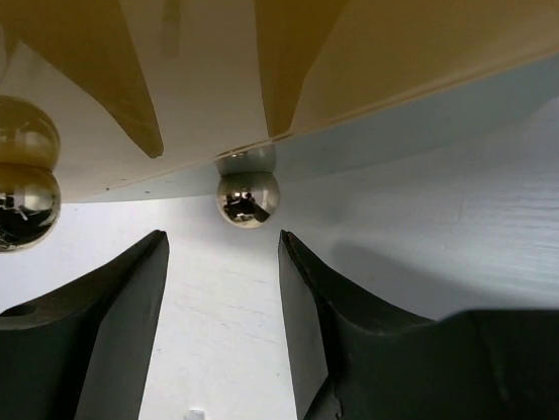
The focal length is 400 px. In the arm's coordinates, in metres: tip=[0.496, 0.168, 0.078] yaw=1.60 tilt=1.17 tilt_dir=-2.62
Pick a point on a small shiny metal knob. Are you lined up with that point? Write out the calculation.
Small shiny metal knob: at (249, 197)
Spot straight below the gripper: (223, 241)
Offset right in the image ≈ 0.010 m
Offset up in the image ≈ 0.016 m
Image right, in the arm's axes = (cos(yaw), sin(yaw)) = (cos(1.60), sin(1.60)) = (-0.029, 1.000)
Image up, in the arm's axes = (-sin(yaw), cos(yaw)) = (-1.000, -0.029)
Move = offset right × image right + offset up × image up = 0.010 × (-0.029, 1.000) + 0.016 × (-1.000, -0.029) = (-0.016, 0.010) m
Goal = tip + move = (0.496, 0.168) + (-0.016, 0.010) = (0.480, 0.178) m
Length of the move = √((-0.016)² + 0.010²) = 0.019 m
Lined up (within 0.02 m)? 0.019 < 0.02, so yes
